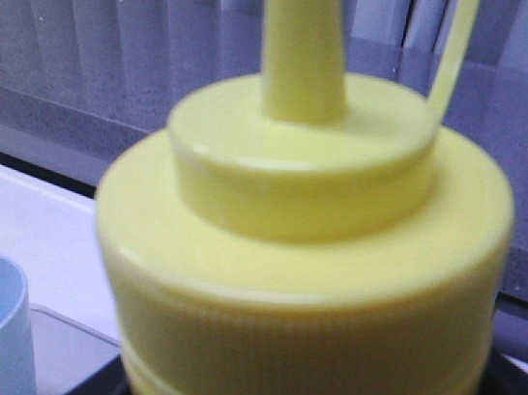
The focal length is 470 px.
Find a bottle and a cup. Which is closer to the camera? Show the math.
Bottle: at (304, 239), depth ~ 5.9 cm
Cup: at (17, 381), depth ~ 20.8 cm
Depths: 5.9 < 20.8
Closer: bottle
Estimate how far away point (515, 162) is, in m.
0.460
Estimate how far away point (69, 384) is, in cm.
26.1
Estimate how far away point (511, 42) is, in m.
0.873
